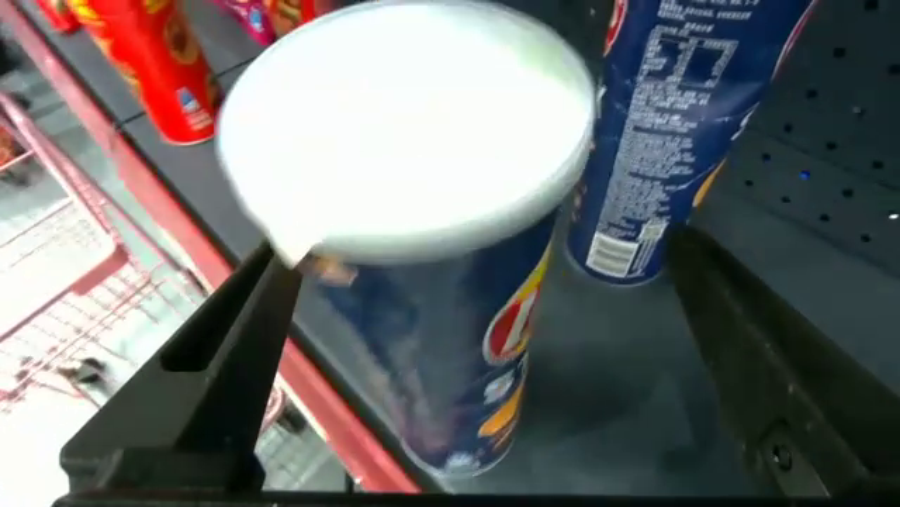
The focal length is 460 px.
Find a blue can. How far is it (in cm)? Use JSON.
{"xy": [695, 54], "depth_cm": 17.0}
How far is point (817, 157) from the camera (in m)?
0.289
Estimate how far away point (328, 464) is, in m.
1.142
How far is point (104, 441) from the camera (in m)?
0.063
